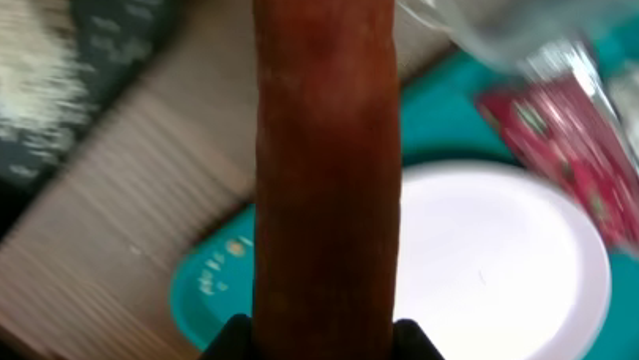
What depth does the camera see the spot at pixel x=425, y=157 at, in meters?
about 0.273 m
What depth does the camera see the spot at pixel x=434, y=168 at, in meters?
about 0.267 m
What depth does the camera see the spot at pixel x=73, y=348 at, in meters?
about 0.341 m
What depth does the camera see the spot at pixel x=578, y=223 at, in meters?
about 0.274 m
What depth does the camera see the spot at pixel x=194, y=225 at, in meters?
about 0.297 m
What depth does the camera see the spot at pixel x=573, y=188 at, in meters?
about 0.253 m
